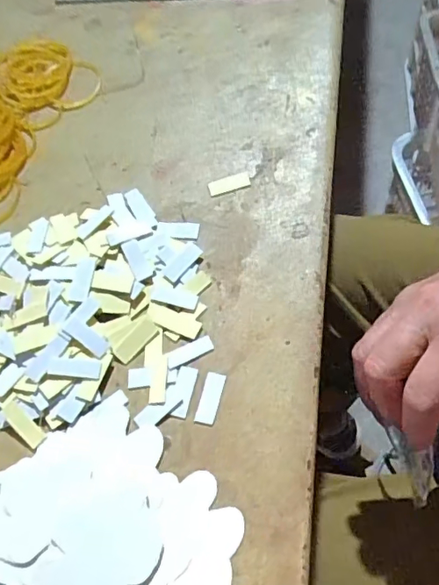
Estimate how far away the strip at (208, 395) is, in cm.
29.5
